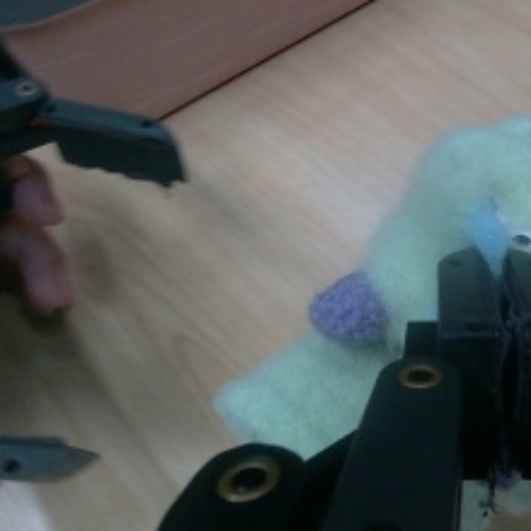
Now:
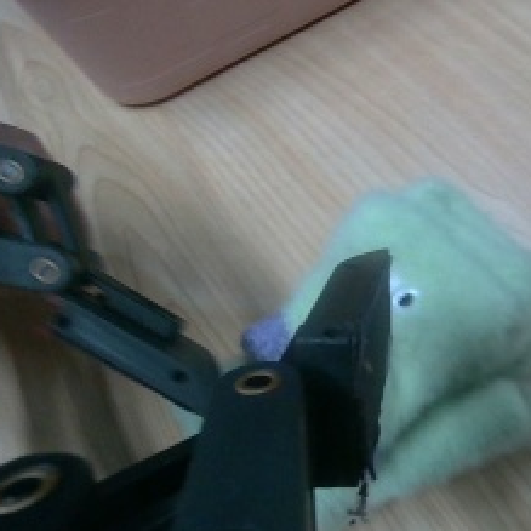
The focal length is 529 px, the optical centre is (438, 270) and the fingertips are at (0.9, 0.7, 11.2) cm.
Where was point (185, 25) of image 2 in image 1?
[153, 65]
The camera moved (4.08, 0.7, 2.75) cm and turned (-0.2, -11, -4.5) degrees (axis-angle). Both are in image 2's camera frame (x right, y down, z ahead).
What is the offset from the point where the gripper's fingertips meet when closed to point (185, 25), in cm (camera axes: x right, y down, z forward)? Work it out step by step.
Match in image 1: (153, 65)
Lens distortion: small
Corrected for the turn = (153, 65) rotated by (0.2, 11, 4.5) degrees = (288, 62)
Shift in x = 288 - 185 = 103 px
Pixels from centre = 288 - 438 = -150 px
Depth = (focal length * move right - pixels from centre * move ahead) / shift = (529 * 4.08 - (-150) * 2.75) / 103 = (2158.32 - (-412.5)) / 103 = 2570.82 / 103 = 25.0 cm
Right of the camera ~ -12.1 cm
Down from the camera ~ -11.7 cm
From the fingertips = (right, down, depth) - fingertips = (-12.1, -11.7, 25.0) - (0.9, 0.7, 11.2) = (-13.0, -12.4, 13.8) cm
Would the fingertips close on that exact spot? no
